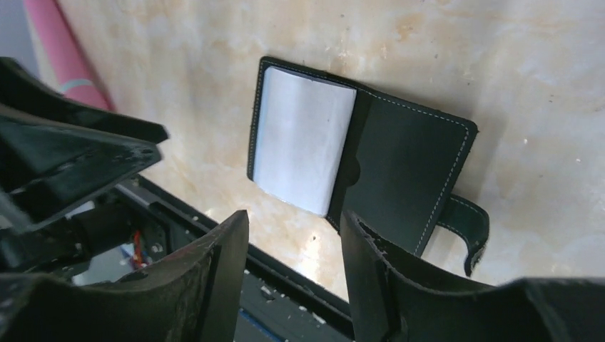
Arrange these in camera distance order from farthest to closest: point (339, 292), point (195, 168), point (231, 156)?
point (195, 168)
point (231, 156)
point (339, 292)

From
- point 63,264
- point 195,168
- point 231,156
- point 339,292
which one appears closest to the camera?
point 339,292

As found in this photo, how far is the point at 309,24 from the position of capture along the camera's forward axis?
204 mm

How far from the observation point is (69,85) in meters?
0.366

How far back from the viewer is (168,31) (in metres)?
0.287

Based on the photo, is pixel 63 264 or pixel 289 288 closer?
pixel 289 288

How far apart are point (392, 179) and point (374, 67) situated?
0.226 ft

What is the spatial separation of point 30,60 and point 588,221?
2.398 ft

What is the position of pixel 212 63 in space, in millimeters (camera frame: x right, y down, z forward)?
(-77, -94, 265)

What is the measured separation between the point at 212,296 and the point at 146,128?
0.675 ft

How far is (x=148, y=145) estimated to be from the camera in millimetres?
197

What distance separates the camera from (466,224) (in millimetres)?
172

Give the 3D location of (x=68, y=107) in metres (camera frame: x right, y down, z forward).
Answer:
(-0.173, -0.049, 0.226)

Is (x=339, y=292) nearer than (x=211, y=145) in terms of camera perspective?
Yes

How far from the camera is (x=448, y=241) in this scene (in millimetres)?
192

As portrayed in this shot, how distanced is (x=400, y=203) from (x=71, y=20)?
18.05 inches

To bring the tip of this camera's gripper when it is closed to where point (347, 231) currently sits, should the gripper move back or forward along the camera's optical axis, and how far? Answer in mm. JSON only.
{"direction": "back", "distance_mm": 26}

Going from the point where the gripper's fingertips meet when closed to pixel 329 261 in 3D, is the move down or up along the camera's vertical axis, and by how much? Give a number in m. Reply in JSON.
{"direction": "down", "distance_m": 0.052}

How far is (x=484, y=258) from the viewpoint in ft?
0.596

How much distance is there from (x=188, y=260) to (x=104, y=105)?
383 mm

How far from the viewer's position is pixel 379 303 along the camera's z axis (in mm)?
77

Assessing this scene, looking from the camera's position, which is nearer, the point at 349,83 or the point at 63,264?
the point at 349,83

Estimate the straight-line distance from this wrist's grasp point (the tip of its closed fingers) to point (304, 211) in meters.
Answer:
0.106

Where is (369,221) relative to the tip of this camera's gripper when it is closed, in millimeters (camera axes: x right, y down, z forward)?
(48, 11, 54)

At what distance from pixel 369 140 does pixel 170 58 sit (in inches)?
8.59

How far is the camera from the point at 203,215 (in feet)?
1.126

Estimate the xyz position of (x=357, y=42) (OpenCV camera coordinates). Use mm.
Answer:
(33, -80, 189)
